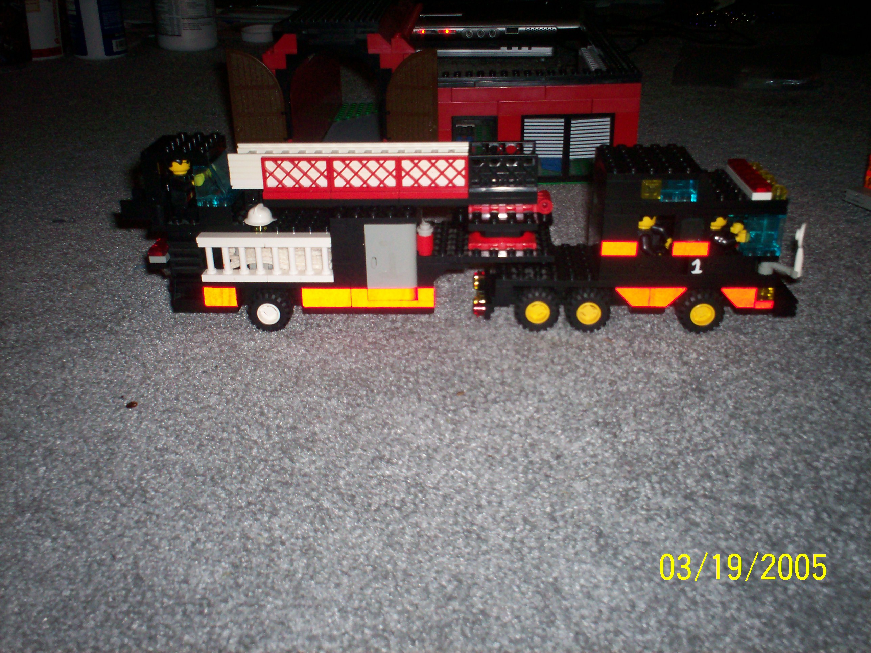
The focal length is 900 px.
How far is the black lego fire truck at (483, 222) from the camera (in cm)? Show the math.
Opposite edges: (132, 222), (801, 234)
Real span ≈ 32.6 cm
Span in pixels = sqrt((801 - 132)^2 + (234 - 222)^2) = 669 px
Distance from the camera = focal length * real span / span in pixels = 900 * 32.6 / 669 = 43.9 cm
